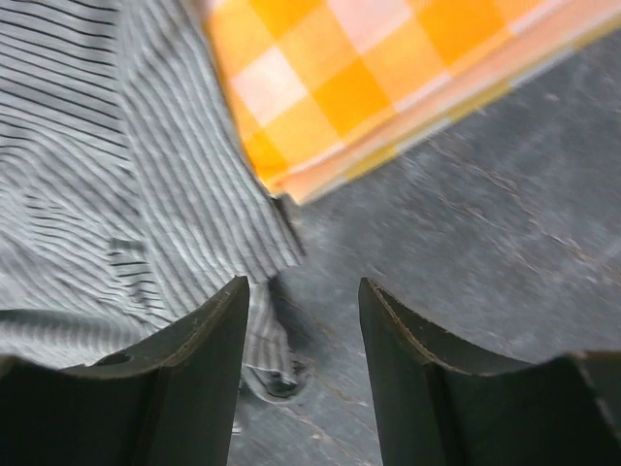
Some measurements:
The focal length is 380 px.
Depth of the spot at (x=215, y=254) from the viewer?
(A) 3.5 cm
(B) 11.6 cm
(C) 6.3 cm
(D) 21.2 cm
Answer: (D)
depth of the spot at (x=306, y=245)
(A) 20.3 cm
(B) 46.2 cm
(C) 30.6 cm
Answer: (A)
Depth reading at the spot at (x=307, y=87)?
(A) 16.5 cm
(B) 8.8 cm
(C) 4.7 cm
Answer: (A)
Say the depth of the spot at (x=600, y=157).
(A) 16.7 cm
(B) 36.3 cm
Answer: (A)
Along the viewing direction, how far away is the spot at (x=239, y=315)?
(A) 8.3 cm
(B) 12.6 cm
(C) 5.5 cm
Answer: (B)
